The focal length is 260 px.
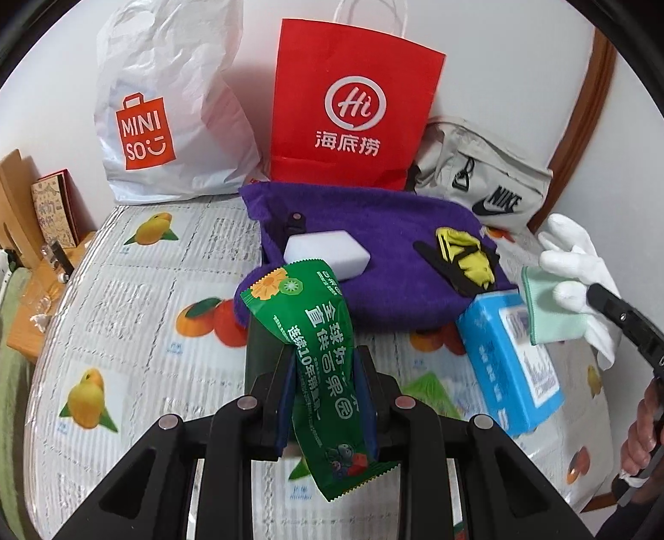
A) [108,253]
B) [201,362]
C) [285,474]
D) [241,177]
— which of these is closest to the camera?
[285,474]

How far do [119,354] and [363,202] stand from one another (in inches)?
14.77

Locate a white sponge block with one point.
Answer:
(327,255)

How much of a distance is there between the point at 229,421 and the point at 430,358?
0.793ft

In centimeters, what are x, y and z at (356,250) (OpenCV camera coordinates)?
(2.7, -2.1, 28.7)

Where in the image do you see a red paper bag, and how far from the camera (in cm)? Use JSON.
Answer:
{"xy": [350, 109], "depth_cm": 32.2}

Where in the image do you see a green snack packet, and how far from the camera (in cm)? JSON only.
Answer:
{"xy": [320, 349], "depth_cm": 11.6}

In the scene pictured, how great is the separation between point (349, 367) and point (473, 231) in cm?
35.9

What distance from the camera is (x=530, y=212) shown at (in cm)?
44.3

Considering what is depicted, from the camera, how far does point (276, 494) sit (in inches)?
5.75

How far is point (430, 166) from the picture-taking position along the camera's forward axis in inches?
16.52

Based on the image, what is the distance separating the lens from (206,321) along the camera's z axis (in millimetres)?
237

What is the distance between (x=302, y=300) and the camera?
127 millimetres

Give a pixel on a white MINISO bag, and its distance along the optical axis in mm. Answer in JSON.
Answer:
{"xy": [167, 109], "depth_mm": 214}

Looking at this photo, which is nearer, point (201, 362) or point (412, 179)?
point (201, 362)

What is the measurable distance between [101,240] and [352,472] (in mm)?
414

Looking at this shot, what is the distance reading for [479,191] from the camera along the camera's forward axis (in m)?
0.409

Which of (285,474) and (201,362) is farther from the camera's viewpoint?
(201,362)

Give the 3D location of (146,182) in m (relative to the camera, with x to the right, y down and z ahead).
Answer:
(-0.259, -0.128, 0.288)

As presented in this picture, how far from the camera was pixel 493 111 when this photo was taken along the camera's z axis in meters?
0.422

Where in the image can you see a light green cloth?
[551,306]

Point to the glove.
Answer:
(572,255)

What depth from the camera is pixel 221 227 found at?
327 mm
